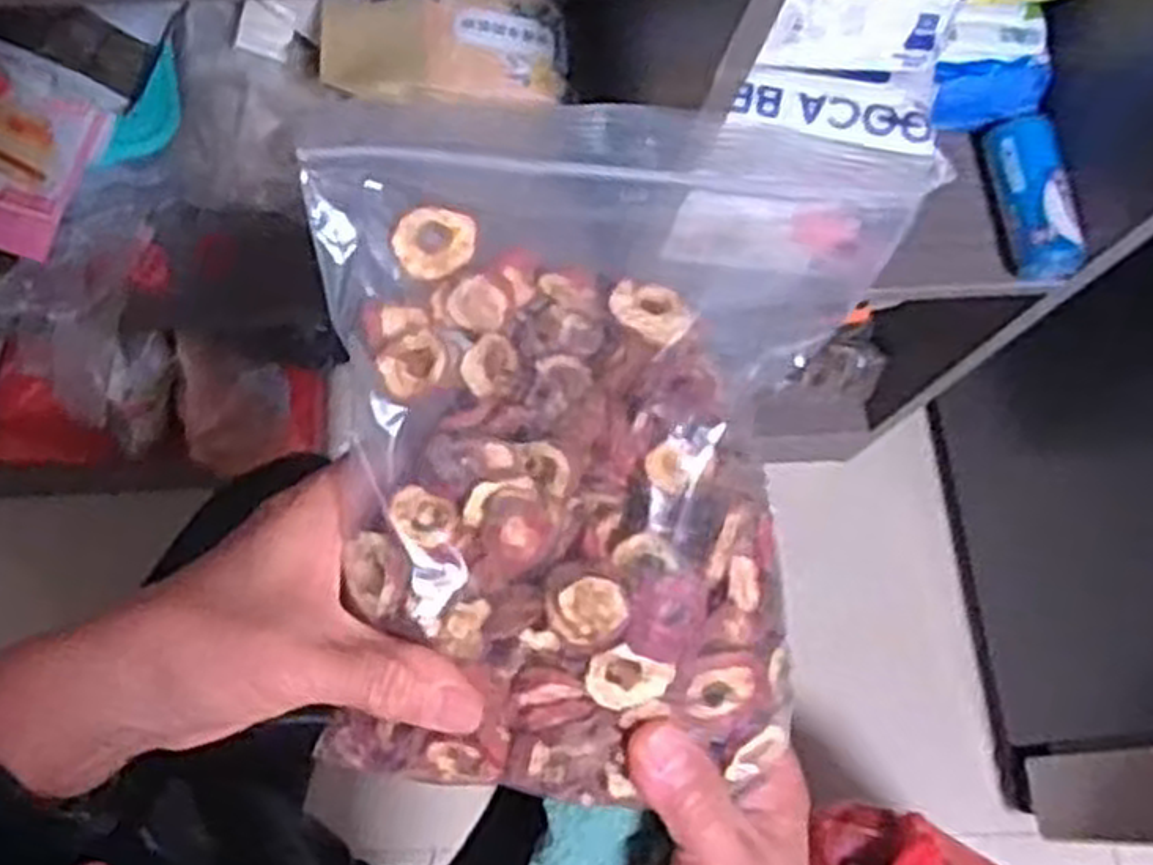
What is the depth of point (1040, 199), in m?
0.769
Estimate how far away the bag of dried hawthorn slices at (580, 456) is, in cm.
33.7
